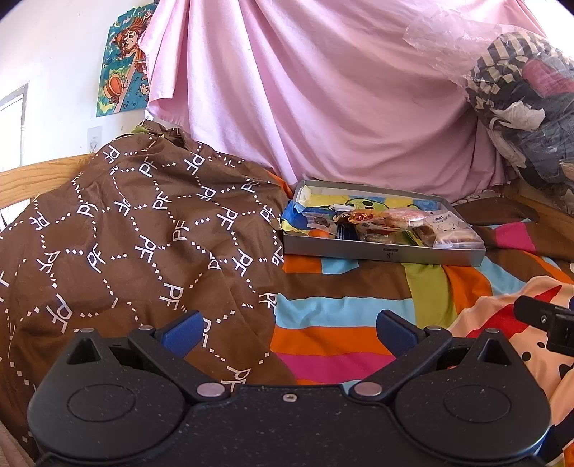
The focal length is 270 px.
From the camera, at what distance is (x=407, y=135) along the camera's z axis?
56.9cm

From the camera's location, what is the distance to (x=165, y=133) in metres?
0.47

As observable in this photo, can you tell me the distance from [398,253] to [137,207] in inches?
15.62

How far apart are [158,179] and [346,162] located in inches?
15.82

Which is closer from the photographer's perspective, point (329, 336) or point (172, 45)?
point (329, 336)

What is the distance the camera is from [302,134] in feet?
1.86

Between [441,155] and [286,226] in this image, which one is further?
[441,155]

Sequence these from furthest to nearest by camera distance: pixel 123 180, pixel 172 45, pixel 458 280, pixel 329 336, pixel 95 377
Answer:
pixel 172 45 → pixel 458 280 → pixel 123 180 → pixel 329 336 → pixel 95 377

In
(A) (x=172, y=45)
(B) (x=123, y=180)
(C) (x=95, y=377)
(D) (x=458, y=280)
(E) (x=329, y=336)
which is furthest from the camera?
(A) (x=172, y=45)

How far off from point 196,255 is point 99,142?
2.155ft

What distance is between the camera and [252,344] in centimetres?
25.3

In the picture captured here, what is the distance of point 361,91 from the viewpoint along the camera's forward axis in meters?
0.56

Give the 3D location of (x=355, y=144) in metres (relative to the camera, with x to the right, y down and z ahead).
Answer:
(0.151, -0.239, 0.581)

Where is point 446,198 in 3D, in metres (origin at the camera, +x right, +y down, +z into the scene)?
(0.402, -0.125, 0.601)

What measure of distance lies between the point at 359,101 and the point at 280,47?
238mm

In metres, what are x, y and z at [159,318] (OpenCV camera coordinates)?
(-0.134, 0.073, 0.245)

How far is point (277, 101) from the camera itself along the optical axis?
1.808 feet

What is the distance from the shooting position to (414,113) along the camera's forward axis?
0.57m

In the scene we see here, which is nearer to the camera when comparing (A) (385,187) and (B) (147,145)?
(B) (147,145)

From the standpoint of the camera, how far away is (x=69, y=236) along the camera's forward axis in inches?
8.73

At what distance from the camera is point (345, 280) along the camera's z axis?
1.286 ft

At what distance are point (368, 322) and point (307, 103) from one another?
49.8 cm

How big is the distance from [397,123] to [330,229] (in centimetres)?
37.1
